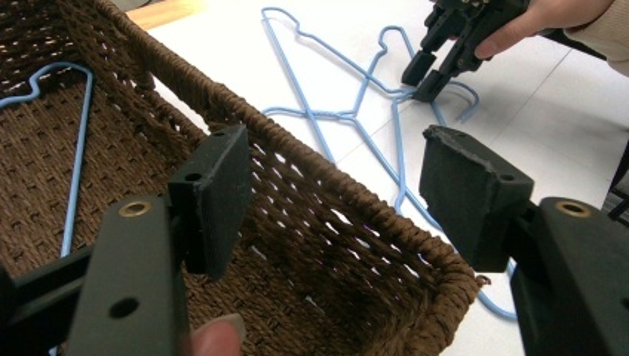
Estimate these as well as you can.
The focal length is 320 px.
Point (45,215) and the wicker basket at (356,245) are 0.225 m apart.
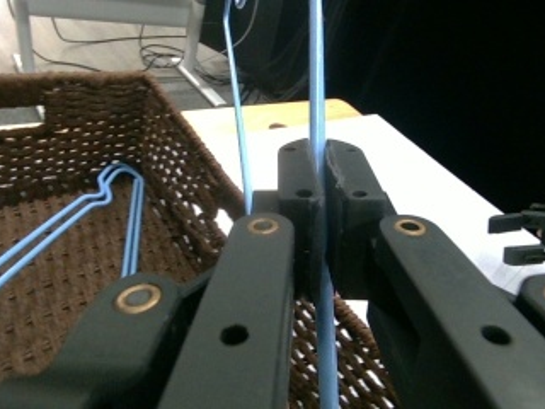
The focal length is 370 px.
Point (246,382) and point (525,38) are 1.356 m apart.
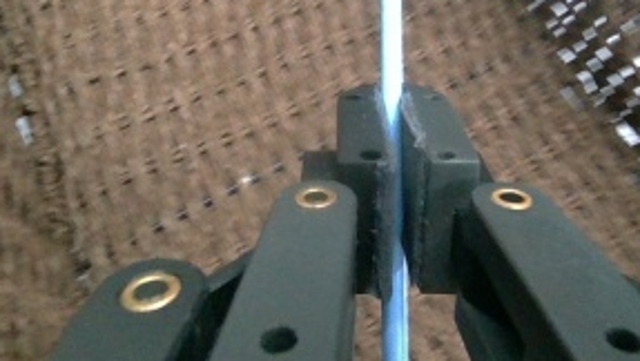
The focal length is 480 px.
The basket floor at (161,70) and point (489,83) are 0.158 m apart.
